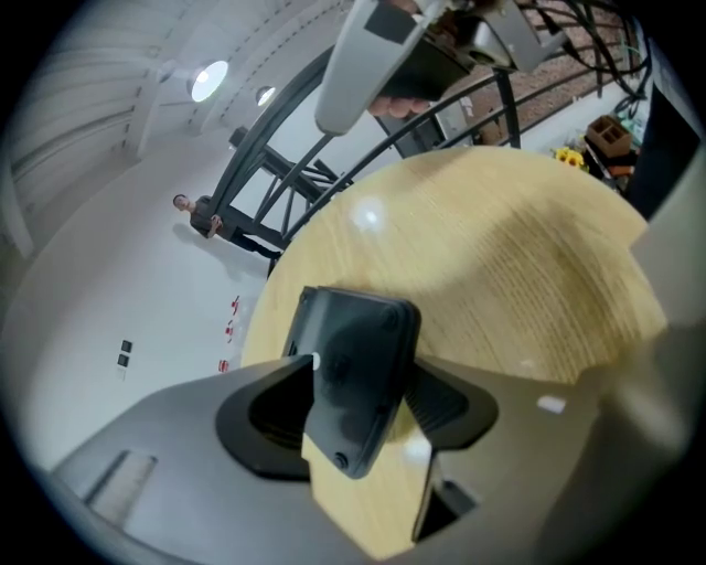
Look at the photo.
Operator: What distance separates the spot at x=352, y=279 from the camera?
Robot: The camera is 176 mm from the spot at x=352, y=279.
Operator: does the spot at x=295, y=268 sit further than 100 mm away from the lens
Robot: Yep.
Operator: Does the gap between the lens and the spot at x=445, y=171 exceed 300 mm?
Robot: Nope.
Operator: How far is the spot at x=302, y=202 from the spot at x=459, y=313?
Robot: Estimated: 3044 mm.
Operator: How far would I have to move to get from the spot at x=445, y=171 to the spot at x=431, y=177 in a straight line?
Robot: My estimate is 15 mm.
